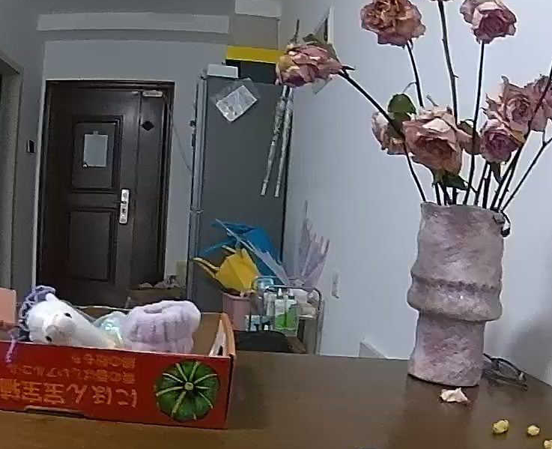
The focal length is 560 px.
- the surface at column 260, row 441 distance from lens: 1.5 feet
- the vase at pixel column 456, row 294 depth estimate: 2.3 feet
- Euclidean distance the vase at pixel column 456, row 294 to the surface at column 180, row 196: 14.4 feet
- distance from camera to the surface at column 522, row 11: 3.0 feet
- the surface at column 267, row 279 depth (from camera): 8.5 feet
